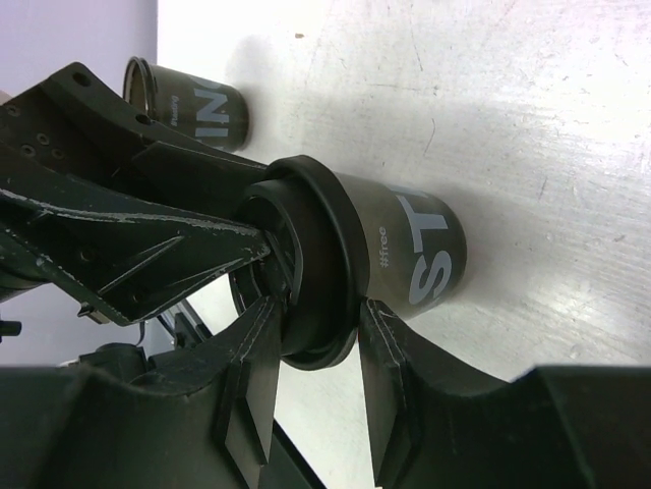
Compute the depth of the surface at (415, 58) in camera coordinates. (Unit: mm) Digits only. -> 225
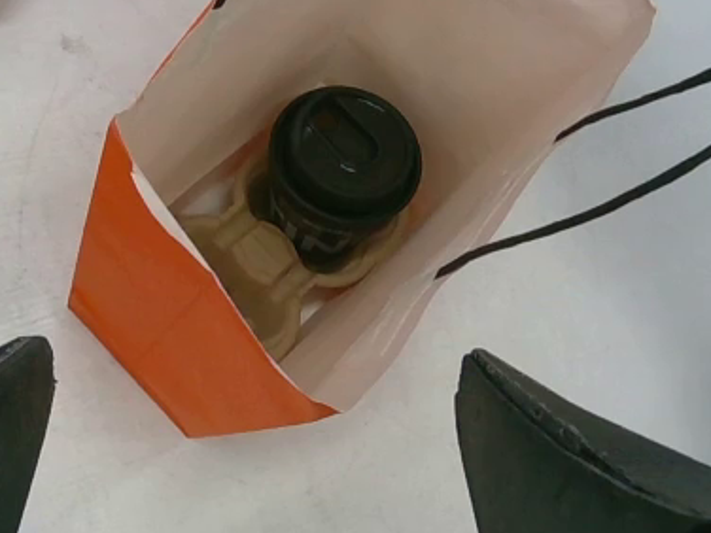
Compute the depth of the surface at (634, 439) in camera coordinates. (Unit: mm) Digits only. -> 100
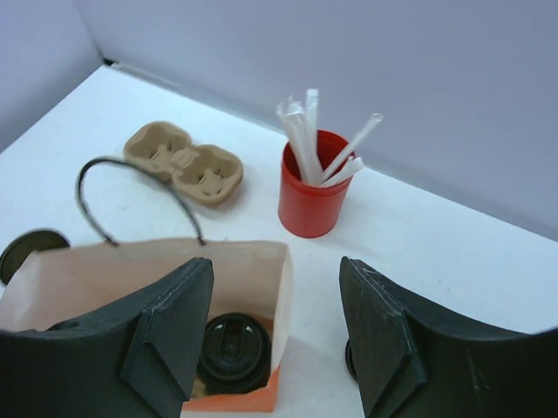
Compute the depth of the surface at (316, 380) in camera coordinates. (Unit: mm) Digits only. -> 470
